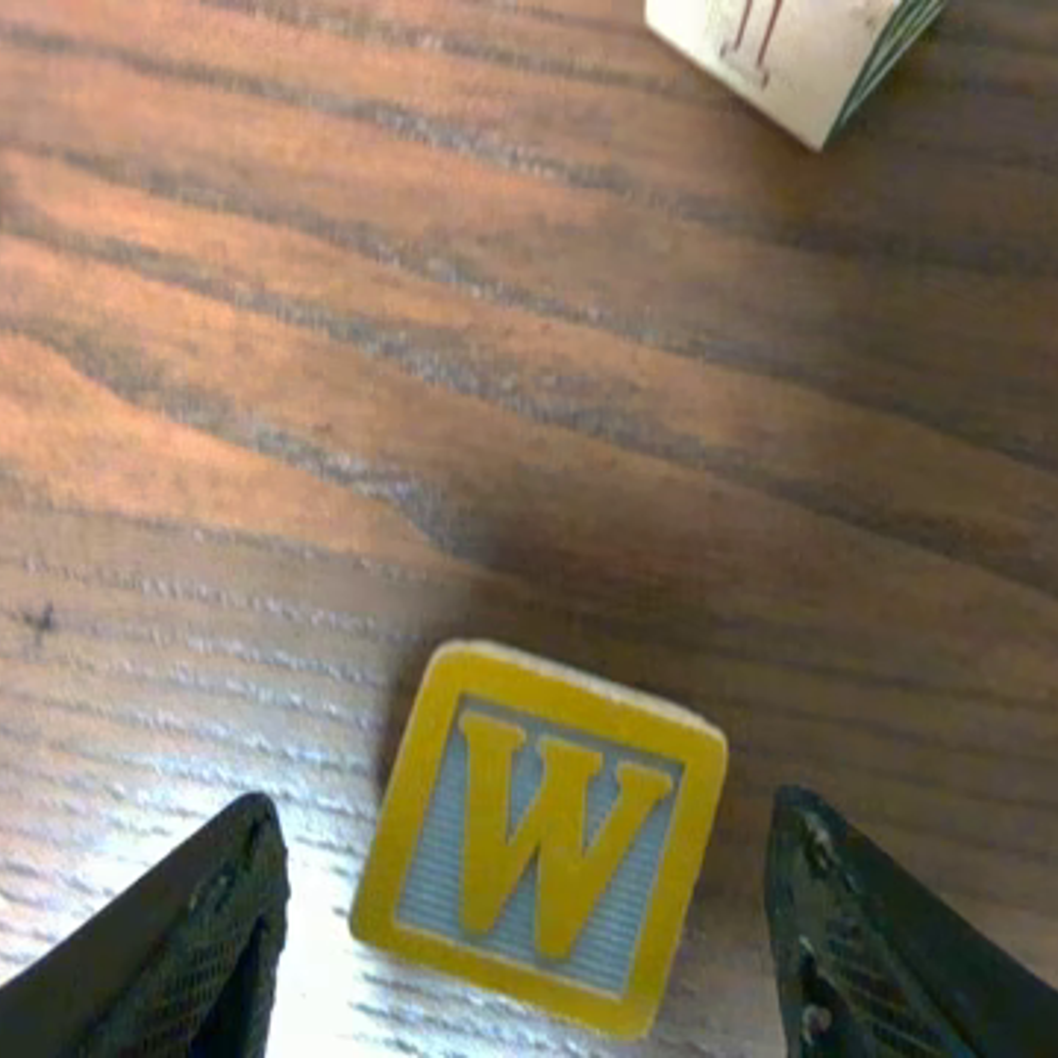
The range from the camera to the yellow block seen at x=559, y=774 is 8.8 cm.
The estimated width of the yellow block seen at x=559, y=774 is 2.9 cm.
